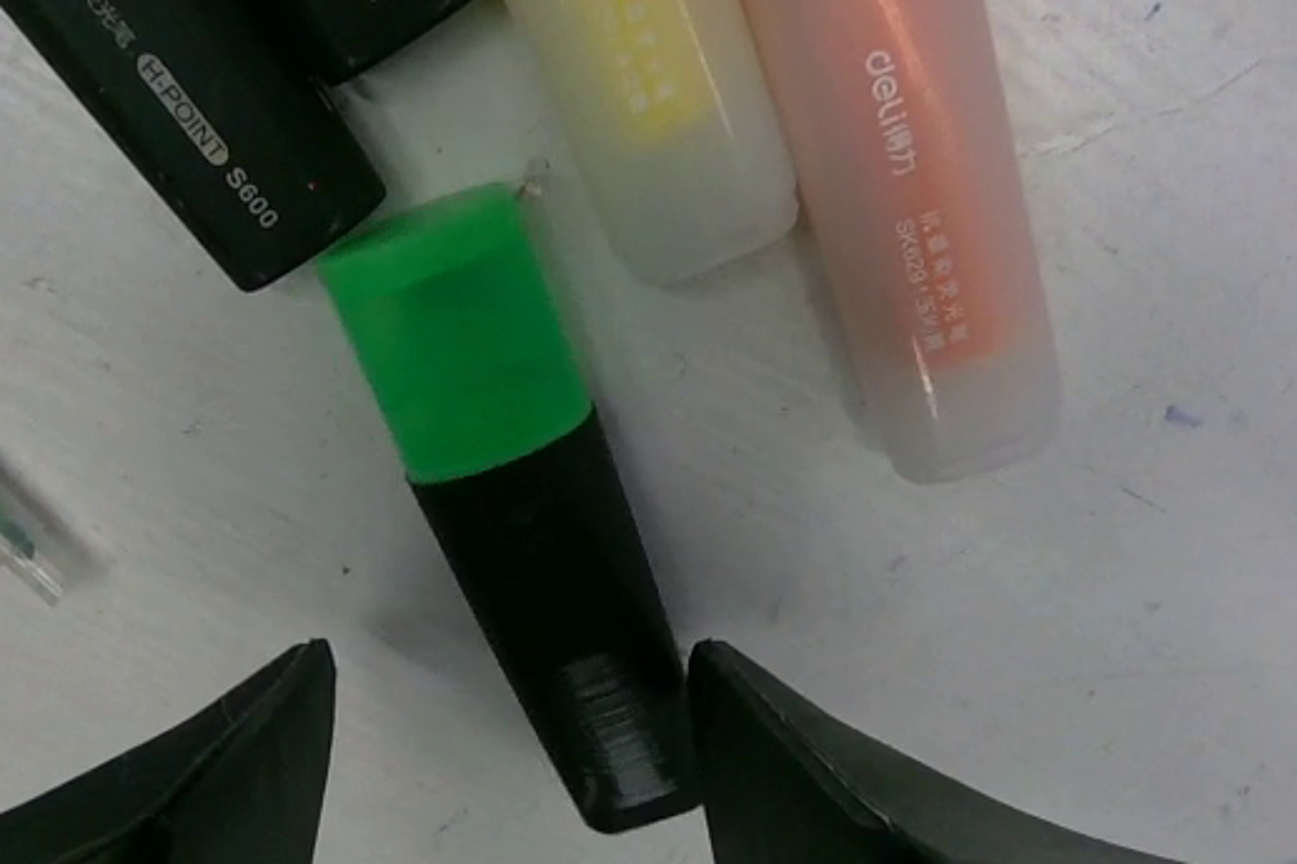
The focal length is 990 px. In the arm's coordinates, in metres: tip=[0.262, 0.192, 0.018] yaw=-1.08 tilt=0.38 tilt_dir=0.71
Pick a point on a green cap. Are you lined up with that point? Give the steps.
Green cap: at (459, 341)
Going straight down, the gripper lands at: (509, 610)
Offset right in the image ≈ -0.005 m
Offset up in the image ≈ 0.046 m
Image right, in the arm's axes = (cos(yaw), sin(yaw)) = (cos(-1.08), sin(-1.08)) = (0.471, -0.882)
Image up, in the arm's axes = (-sin(yaw), cos(yaw)) = (0.882, 0.471)
Move = offset right × image right + offset up × image up = -0.005 × (0.471, -0.882) + 0.046 × (0.882, 0.471) = (0.038, 0.026) m
Goal = tip + move = (0.262, 0.192) + (0.038, 0.026) = (0.300, 0.218) m
Length of the move = √(0.038² + 0.026²) = 0.046 m
Lined up (within 0.02 m)? 0.046 ≥ 0.02, so no
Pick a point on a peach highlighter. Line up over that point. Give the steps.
Peach highlighter: at (902, 176)
Going straight down, the gripper lands at: (509, 610)
Offset right in the image ≈ 0.045 m
Offset up in the image ≈ 0.067 m
Image right, in the arm's axes = (cos(yaw), sin(yaw)) = (cos(-1.08), sin(-1.08)) = (0.471, -0.882)
Image up, in the arm's axes = (-sin(yaw), cos(yaw)) = (0.882, 0.471)
Move = offset right × image right + offset up × image up = 0.045 × (0.471, -0.882) + 0.067 × (0.882, 0.471) = (0.080, -0.008) m
Goal = tip + move = (0.262, 0.192) + (0.080, -0.008) = (0.342, 0.184) m
Length of the move = √(0.080² + (-0.008)²) = 0.080 m
Lined up before moving (within 0.02 m)? 0.080 ≥ 0.02, so no
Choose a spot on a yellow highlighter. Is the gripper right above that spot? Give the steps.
Yellow highlighter: at (637, 76)
Going straight down, the gripper lands at: (509, 610)
Offset right in the image ≈ 0.015 m
Offset up in the image ≈ 0.076 m
Image right, in the arm's axes = (cos(yaw), sin(yaw)) = (cos(-1.08), sin(-1.08)) = (0.471, -0.882)
Image up, in the arm's axes = (-sin(yaw), cos(yaw)) = (0.882, 0.471)
Move = offset right × image right + offset up × image up = 0.015 × (0.471, -0.882) + 0.076 × (0.882, 0.471) = (0.074, 0.023) m
Goal = tip + move = (0.262, 0.192) + (0.074, 0.023) = (0.336, 0.215) m
Length of the move = √(0.074² + 0.023²) = 0.077 m
Lined up (within 0.02 m)? 0.077 ≥ 0.02, so no
